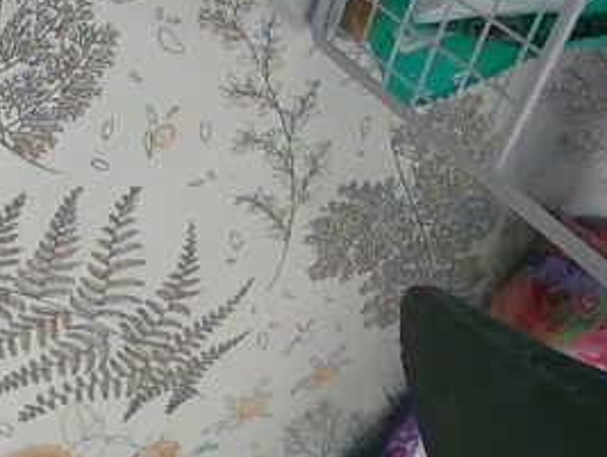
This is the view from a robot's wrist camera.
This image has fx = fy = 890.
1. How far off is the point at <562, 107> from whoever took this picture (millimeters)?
~362 mm
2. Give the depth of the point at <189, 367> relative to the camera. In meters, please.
~0.346 m
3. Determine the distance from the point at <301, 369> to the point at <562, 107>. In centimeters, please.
~14.7 cm
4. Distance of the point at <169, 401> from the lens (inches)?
~13.9 in
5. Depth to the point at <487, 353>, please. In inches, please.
~4.7 in
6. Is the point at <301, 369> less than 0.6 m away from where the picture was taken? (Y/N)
Y
